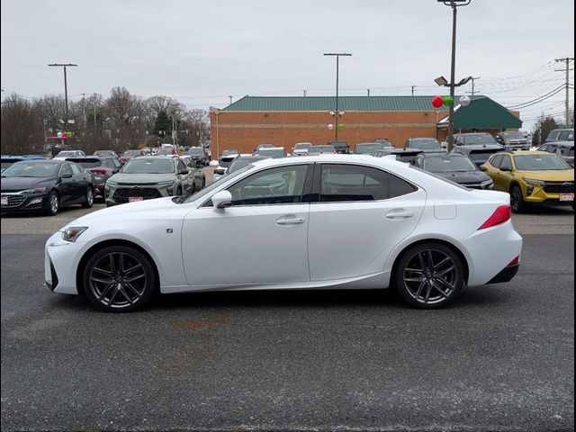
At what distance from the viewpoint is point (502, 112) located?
5478cm

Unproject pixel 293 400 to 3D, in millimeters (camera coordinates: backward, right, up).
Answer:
(-3742, 37, -1184)

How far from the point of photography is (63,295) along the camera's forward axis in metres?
6.38

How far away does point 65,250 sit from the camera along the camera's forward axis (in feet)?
18.5

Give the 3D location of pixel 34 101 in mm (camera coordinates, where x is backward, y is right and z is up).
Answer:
(-5004, -2169, 983)

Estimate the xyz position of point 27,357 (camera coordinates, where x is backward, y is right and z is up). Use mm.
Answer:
(-4430, -1975, -1074)

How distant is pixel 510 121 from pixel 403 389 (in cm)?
5488

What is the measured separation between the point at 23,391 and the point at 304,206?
289 cm

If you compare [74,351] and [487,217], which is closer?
[74,351]

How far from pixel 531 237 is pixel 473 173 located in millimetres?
4796

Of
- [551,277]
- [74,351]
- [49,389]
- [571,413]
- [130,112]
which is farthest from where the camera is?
[130,112]

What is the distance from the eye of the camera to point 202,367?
14.0 feet

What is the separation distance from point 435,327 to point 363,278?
828 millimetres

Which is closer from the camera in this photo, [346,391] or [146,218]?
[346,391]

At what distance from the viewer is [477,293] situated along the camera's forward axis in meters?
6.38

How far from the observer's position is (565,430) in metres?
3.32

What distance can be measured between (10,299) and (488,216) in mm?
4932

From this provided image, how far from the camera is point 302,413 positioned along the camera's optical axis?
141 inches

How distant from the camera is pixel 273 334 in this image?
503 centimetres

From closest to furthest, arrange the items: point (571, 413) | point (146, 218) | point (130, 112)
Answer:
point (571, 413) → point (146, 218) → point (130, 112)

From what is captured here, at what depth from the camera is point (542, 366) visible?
13.9 ft

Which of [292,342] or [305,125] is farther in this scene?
[305,125]

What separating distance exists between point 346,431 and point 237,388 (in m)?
0.90
